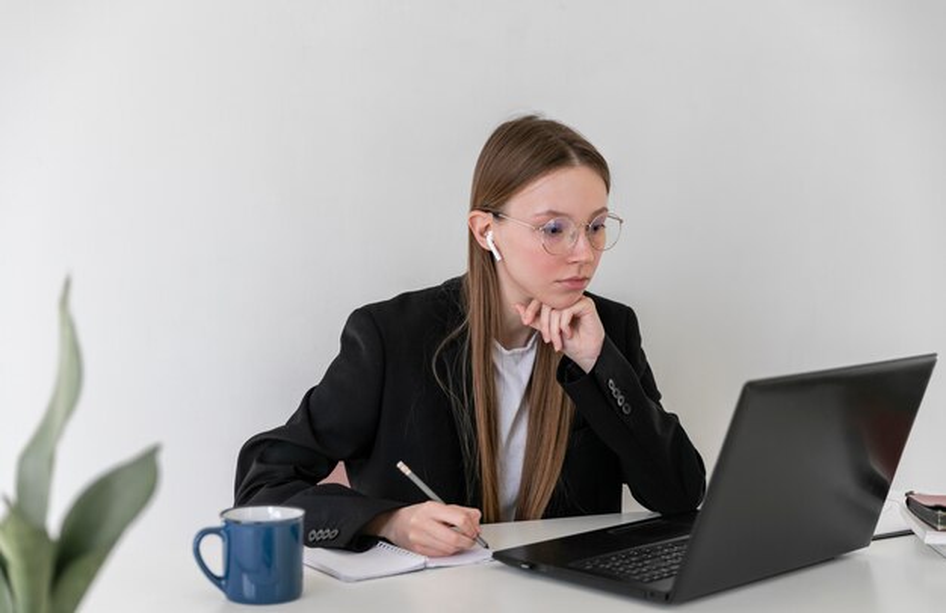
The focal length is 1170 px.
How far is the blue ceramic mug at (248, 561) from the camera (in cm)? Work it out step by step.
Endpoints: (192, 553), (303, 553)
Real size ~ 12.7 cm
Size in the image = 303 - 192 = 111 px
Depth = focal length * real size / size in the image = 1170 * 12.7 / 111 = 133.9 cm
